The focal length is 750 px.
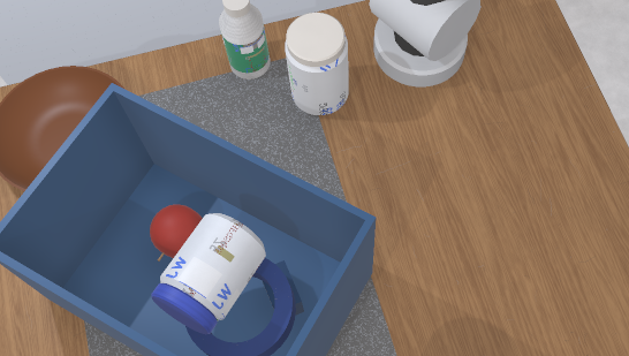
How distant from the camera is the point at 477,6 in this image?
869mm

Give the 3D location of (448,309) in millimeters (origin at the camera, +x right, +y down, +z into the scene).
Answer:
(148, 145, 824)

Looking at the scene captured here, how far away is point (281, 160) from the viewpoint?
909 mm

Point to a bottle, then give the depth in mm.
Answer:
(243, 36), 878 mm

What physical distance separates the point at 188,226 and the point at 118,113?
0.456ft

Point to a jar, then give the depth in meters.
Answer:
[317, 63], 0.827 meters

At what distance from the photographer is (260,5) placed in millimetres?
1238

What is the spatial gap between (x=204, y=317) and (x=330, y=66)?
31.1cm

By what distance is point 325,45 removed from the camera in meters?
0.828

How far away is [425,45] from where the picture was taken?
85.5 centimetres

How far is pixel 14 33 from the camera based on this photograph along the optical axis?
115.4 cm

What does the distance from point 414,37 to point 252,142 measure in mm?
231

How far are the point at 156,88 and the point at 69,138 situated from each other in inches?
9.33

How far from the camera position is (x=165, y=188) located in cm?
89.8

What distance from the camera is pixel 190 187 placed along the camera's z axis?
89.7 centimetres

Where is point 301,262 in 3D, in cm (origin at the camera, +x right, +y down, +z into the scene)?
(-1.5, 9.5, 85.1)
